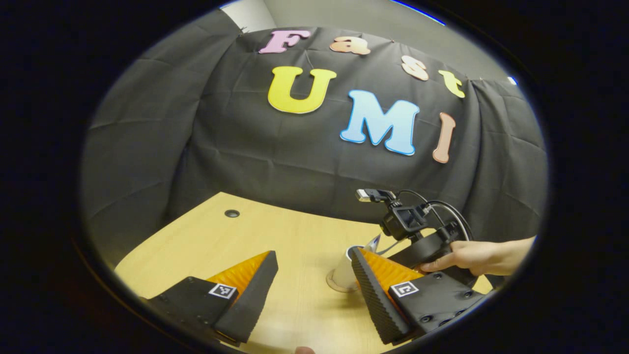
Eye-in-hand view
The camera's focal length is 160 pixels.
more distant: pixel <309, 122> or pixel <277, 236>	pixel <309, 122>
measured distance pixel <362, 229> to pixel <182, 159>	47 in
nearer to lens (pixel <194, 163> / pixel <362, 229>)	pixel <362, 229>
